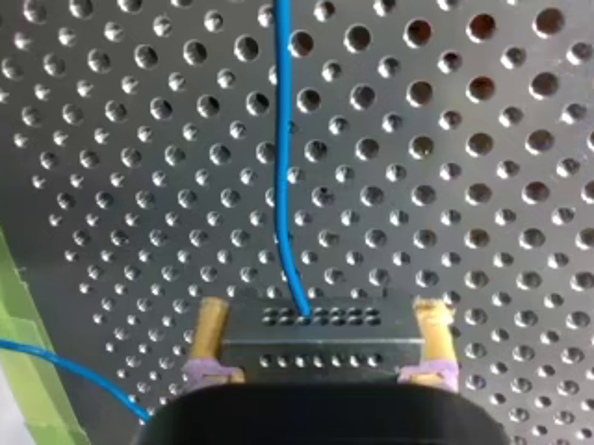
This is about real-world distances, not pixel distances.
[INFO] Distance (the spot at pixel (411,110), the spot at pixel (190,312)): 5.9 inches
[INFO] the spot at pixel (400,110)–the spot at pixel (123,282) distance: 6.3 inches
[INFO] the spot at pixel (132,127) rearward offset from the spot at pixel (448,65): 1.5 inches
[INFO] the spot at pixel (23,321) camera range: 12.3 inches
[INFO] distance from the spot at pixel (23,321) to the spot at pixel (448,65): 10.2 inches
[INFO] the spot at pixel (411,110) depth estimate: 7.8 inches
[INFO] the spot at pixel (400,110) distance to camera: 7.9 inches
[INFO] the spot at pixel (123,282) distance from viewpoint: 10.9 inches
